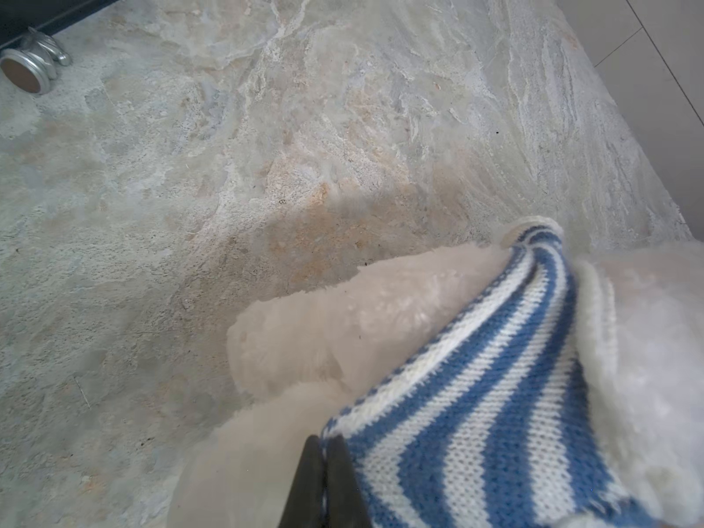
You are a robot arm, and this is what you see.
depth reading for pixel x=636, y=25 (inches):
22
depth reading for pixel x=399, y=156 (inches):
14
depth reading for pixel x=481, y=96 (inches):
17
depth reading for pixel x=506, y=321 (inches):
4
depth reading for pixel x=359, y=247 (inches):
12
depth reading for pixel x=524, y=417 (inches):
4
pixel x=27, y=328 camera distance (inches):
7
